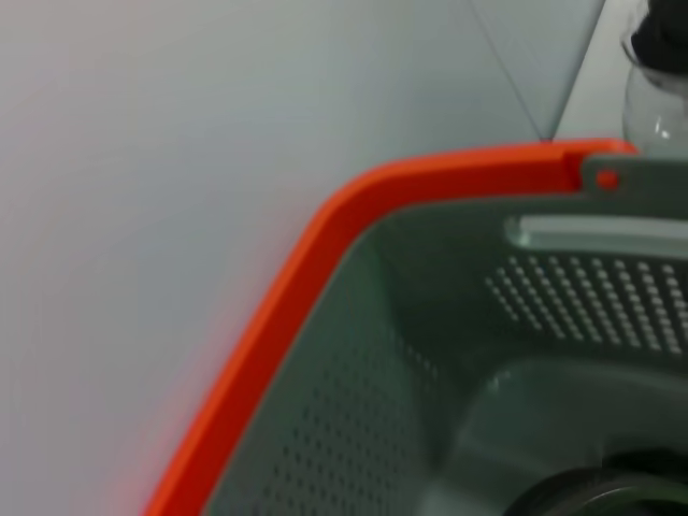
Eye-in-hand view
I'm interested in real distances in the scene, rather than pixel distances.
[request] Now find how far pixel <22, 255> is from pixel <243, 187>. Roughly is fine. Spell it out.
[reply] ten centimetres
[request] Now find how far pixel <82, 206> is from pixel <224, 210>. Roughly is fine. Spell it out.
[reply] six centimetres
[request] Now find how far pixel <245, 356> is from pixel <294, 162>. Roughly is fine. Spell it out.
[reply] ten centimetres
